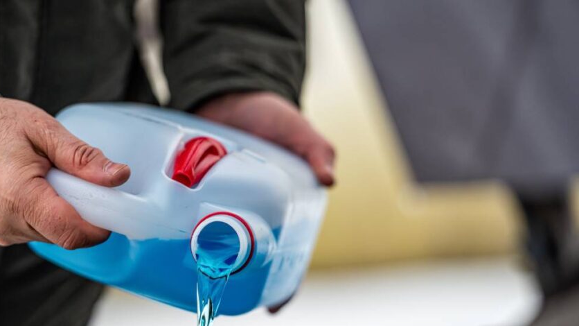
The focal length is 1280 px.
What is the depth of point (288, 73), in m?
1.078
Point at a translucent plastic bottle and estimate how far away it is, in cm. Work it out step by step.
Position in the image: (190, 206)
Opposite edges: (49, 172), (313, 240)
Span in the image = sqrt((313 - 49)^2 + (240 - 172)^2) = 273 px
Real span: about 17.6 cm
Distance from the camera = focal length * real span / span in the image = 1280 * 17.6 / 273 = 82.5 cm
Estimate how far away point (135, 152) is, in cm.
83.0
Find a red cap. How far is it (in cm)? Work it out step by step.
Position in the image: (197, 159)
Opposite edges: (176, 180), (217, 141)
Span in the image = sqrt((217 - 176)^2 + (180 - 141)^2) = 57 px
Real span: about 3.6 cm
Distance from the camera = focal length * real span / span in the image = 1280 * 3.6 / 57 = 80.8 cm
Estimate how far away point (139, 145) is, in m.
0.836
